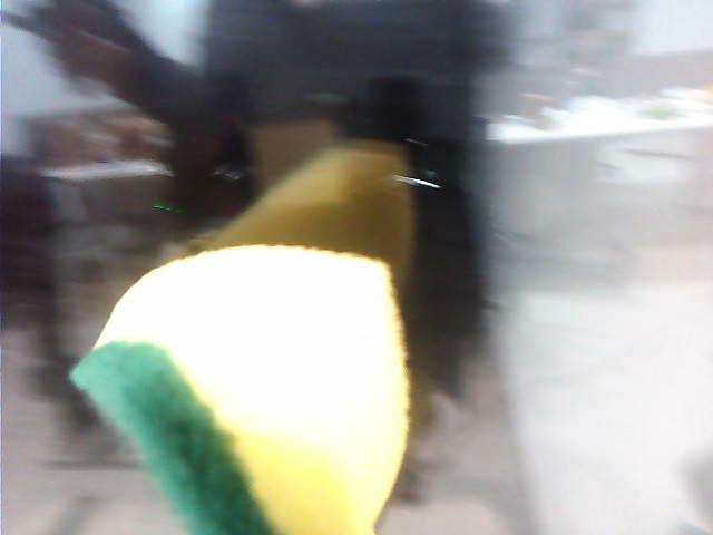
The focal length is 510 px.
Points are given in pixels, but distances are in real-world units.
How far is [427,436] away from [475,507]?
157mm

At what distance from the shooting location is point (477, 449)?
84.7 centimetres

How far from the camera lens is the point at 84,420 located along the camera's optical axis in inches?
37.23

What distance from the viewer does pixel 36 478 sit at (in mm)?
874

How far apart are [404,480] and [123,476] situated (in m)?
0.472

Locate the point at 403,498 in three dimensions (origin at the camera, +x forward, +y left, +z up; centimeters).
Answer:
(76.8, -6.2, -35.1)

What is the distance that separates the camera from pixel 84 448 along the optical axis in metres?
0.921

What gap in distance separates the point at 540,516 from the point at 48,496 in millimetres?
779

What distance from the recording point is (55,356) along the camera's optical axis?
892 millimetres

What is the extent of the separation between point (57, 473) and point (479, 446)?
727 mm

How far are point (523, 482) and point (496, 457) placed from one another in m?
0.059

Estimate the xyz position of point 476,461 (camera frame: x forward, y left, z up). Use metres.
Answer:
(0.821, -0.183, -0.316)

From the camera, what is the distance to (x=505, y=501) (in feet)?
2.458

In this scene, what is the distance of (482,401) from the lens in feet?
3.116

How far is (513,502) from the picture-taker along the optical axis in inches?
29.47

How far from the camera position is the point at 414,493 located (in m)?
0.775

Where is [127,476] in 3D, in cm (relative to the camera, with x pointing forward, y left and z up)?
(85.3, 39.4, -35.3)
